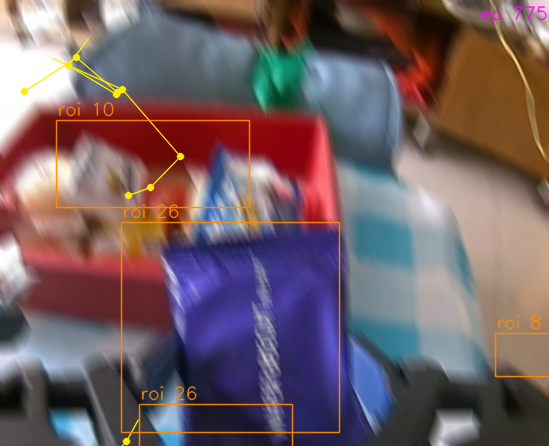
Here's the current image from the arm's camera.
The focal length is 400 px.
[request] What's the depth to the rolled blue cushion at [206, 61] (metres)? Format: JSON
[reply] {"estimate_m": 0.387}
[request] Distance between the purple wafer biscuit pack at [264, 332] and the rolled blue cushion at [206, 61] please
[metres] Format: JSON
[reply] {"estimate_m": 0.336}
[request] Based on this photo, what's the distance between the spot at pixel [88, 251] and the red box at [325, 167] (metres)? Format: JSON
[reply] {"estimate_m": 0.194}
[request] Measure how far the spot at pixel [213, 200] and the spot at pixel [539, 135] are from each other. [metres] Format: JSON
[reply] {"estimate_m": 0.743}
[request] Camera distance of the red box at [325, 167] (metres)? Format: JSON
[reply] {"estimate_m": 0.298}
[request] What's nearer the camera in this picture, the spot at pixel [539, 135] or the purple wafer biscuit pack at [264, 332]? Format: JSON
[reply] {"estimate": "purple wafer biscuit pack at [264, 332]"}
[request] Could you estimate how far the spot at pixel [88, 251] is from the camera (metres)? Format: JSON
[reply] {"estimate_m": 0.282}
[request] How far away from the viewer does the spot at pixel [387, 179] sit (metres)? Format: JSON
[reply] {"estimate_m": 0.390}
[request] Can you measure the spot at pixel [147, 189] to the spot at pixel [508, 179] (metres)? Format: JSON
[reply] {"estimate_m": 0.952}
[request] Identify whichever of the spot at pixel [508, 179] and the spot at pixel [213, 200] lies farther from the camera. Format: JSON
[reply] {"estimate": "spot at pixel [508, 179]"}
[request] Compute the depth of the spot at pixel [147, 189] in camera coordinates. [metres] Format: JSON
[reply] {"estimate_m": 0.320}
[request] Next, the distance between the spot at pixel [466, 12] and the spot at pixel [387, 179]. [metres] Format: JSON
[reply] {"estimate_m": 0.529}
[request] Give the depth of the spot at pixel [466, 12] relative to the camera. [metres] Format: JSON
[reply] {"estimate_m": 0.641}
